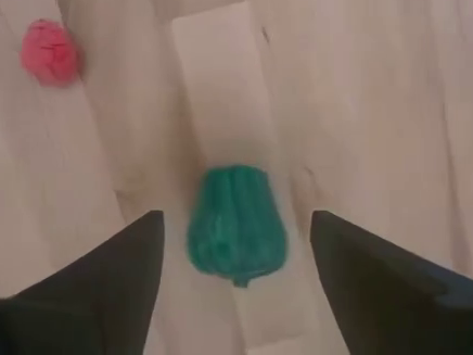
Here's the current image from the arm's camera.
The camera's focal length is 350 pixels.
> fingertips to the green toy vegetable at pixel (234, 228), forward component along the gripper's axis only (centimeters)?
4.4 centimeters along the approach axis.
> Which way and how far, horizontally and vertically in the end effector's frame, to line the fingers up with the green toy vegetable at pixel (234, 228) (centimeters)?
You'd move 0.1 centimeters to the right and 2.9 centimeters down.
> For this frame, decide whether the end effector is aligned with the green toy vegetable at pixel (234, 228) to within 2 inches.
Yes.
